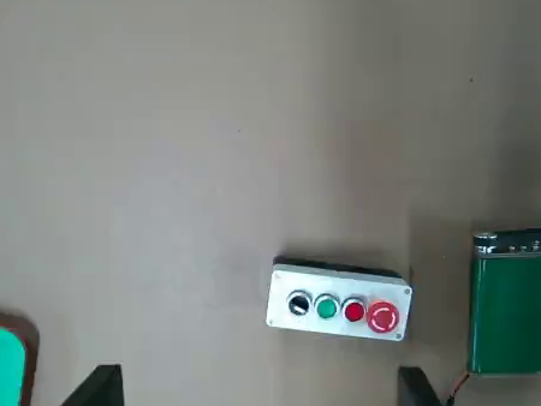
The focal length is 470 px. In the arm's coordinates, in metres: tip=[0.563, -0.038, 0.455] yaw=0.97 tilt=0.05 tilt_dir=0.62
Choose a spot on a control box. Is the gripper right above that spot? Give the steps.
Control box: pixel (339, 304)
Where the gripper would land: (271, 211)
Gap right in the picture ≈ 0.081 m
Gap up in the picture ≈ -0.104 m
Picture right, in the arm's axes = (cos(yaw), sin(yaw)) = (cos(0.97), sin(0.97)) = (0.565, 0.825)
Picture up, in the arm's axes = (-sin(yaw), cos(yaw)) = (-0.825, 0.565)
Move = gap right * picture right + gap up * picture up = 0.081 * (0.565, 0.825) + (-0.104) * (-0.825, 0.565) = (0.132, 0.008) m
Target = tip + move = (0.563, -0.038) + (0.132, 0.008) = (0.695, -0.030) m
Distance to move = sqrt(0.132^2 + 0.008^2) = 0.132 m
Lined up (within 0.02 m)? 0.132 >= 0.02, so no
